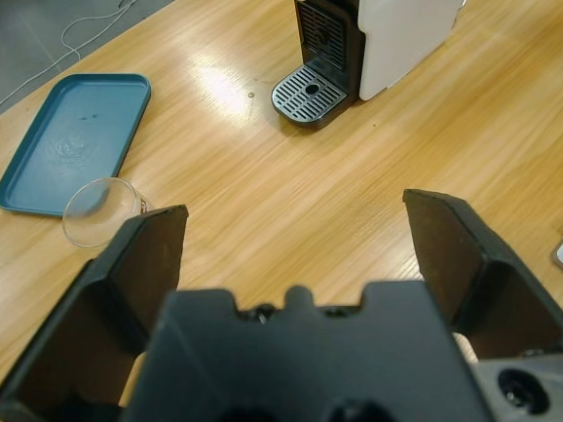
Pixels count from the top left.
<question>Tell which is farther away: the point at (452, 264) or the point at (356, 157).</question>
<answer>The point at (356, 157).</answer>
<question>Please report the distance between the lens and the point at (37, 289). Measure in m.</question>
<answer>About 0.346 m.</answer>
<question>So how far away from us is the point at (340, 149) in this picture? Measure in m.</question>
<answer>About 0.371 m.</answer>
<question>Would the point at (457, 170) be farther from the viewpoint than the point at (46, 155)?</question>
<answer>No.</answer>
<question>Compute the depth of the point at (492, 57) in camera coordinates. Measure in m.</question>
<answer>About 0.400 m.</answer>
